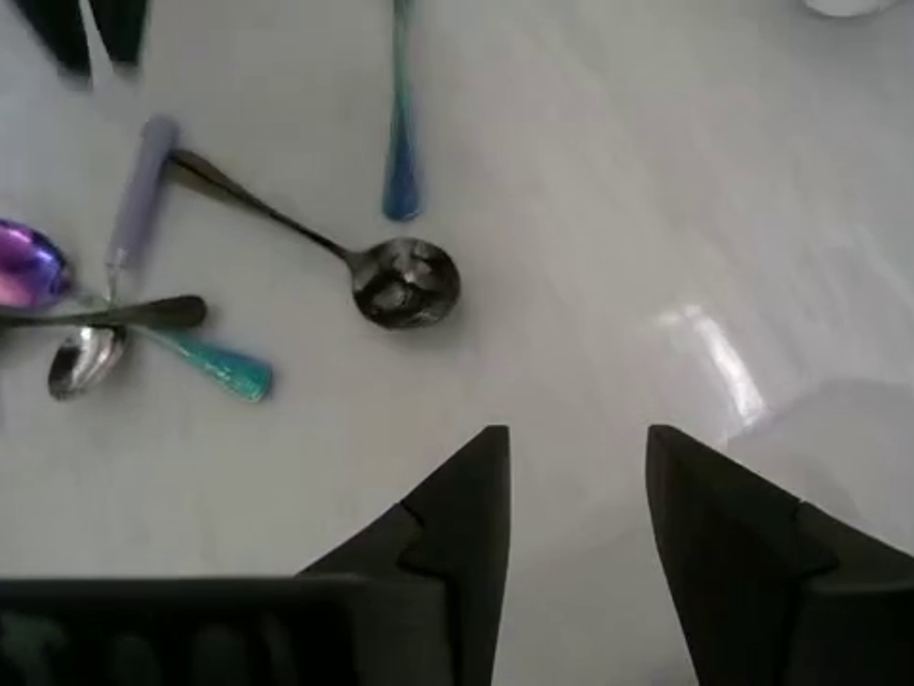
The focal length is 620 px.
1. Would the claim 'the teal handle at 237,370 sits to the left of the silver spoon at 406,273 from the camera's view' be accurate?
Yes.
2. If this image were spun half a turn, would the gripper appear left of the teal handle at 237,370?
Yes.
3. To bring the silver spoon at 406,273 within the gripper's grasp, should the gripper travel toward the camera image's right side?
No.
